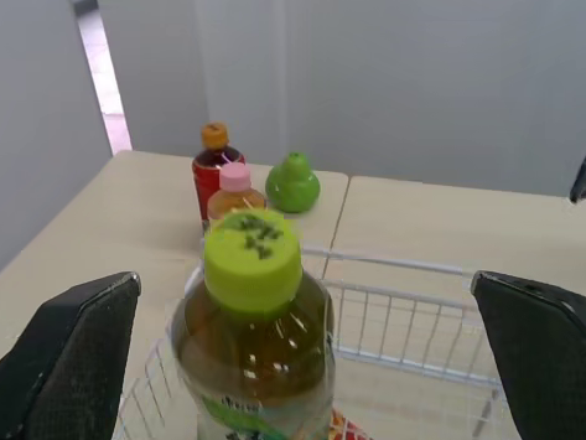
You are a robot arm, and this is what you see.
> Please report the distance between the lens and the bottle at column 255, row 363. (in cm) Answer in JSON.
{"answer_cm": 15.2}
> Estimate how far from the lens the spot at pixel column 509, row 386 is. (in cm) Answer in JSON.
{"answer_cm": 9.0}
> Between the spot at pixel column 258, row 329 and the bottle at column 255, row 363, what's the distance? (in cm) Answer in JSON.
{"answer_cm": 1.1}
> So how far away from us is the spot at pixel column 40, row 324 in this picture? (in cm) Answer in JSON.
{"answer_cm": 7.0}
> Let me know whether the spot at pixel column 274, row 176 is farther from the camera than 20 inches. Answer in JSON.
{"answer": true}
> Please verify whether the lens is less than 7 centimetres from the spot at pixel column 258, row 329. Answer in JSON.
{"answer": false}
